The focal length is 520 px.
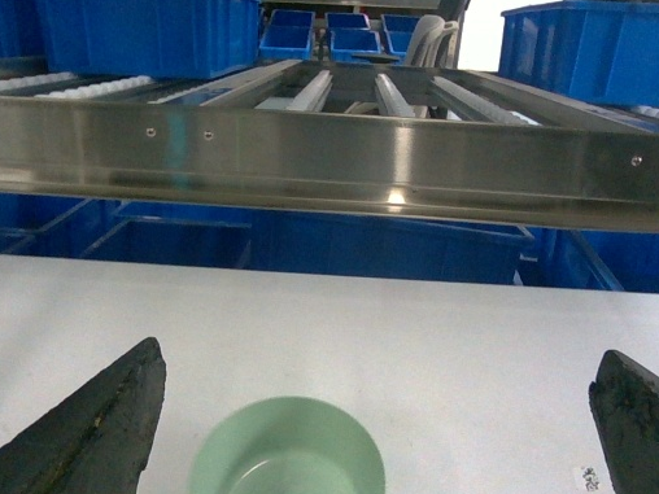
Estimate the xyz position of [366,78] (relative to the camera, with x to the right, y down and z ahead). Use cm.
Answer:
(8.3, -37.5, 116.2)

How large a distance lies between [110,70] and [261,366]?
722mm

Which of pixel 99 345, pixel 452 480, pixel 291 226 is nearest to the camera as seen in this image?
pixel 452 480

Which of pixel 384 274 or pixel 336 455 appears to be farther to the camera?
pixel 384 274

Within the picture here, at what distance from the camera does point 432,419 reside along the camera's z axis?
41.6 centimetres

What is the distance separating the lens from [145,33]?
2.974ft

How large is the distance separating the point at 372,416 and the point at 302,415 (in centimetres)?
7.0

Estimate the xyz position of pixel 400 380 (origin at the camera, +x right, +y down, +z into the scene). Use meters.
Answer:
(0.061, 0.116, 0.453)

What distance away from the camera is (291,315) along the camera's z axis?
20.54 inches

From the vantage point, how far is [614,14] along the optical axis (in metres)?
0.85

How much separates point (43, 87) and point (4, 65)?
0.365ft

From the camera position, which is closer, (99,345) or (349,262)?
(99,345)

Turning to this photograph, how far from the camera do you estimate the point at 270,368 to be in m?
0.46

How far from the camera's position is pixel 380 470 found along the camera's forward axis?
0.34 m

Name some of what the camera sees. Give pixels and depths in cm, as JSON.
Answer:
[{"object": "green bowl", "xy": [288, 473], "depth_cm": 36.9}, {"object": "blue crate", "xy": [615, 49], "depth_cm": 86.9}]

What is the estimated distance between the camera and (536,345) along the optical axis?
51.1 cm

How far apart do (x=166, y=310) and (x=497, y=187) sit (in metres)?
0.35

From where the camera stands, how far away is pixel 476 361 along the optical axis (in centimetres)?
48.1
